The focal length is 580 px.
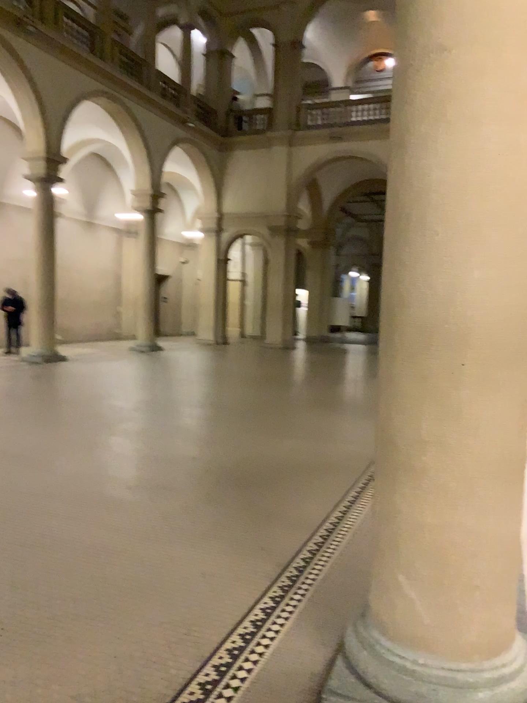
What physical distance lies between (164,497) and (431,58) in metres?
3.41

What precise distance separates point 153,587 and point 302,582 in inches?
30.2

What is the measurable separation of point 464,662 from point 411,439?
30.7 inches

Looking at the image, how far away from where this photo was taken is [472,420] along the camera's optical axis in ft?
6.37

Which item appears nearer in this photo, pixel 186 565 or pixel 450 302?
pixel 450 302

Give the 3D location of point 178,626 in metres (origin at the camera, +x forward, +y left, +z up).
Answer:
(2.62, 0.38, -1.27)

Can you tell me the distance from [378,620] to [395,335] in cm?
106

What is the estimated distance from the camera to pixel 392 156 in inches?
82.7

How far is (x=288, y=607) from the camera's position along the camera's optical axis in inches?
111

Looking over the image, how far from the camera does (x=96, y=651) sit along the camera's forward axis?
2.42 meters

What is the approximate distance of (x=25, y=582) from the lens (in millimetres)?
2988

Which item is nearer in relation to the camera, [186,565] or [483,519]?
[483,519]

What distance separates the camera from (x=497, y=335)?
1896 mm

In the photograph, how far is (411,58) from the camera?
1979 millimetres

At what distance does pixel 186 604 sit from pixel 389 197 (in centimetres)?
209

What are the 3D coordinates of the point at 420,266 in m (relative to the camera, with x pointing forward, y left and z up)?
(1.98, -0.53, 0.26)

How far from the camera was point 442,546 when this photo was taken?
1.98 m

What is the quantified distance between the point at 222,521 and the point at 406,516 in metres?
2.08

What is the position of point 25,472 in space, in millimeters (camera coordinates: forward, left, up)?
(4719, 1918, -1037)

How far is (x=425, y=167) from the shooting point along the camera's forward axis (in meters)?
1.95
